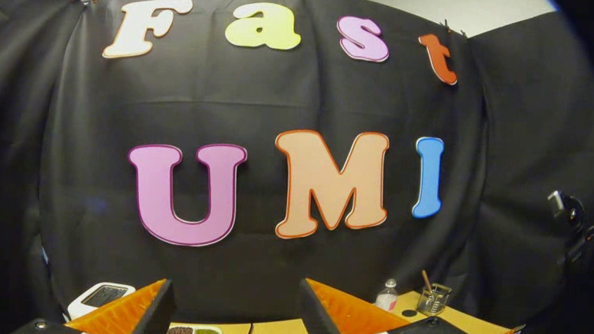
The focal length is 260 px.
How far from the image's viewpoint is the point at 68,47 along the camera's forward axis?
0.487m

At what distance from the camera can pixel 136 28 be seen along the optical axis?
1.852 feet

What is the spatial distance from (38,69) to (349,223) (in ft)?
3.446

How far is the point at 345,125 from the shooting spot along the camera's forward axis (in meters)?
0.696

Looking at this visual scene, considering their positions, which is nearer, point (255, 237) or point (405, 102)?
point (255, 237)

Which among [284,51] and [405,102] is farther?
[405,102]

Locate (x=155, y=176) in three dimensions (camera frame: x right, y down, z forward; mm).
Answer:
(-351, 27, 560)

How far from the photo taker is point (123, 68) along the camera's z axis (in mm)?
547

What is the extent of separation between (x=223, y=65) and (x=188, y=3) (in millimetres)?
323

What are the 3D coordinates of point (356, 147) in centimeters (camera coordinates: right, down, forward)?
(16.7, -6.1, 69.1)

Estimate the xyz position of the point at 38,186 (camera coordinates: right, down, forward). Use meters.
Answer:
(-0.731, 0.066, 0.436)

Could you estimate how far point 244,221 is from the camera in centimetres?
61.4

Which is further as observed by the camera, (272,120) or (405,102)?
(405,102)

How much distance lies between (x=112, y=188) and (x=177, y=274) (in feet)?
1.049

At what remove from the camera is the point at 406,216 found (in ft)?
2.487

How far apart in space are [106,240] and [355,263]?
735 millimetres

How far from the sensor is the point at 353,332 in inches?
3.25

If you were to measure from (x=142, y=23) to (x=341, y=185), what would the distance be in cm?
83.2

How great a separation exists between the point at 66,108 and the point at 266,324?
37.27 inches

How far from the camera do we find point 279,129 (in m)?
0.648

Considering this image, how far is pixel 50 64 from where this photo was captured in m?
0.424
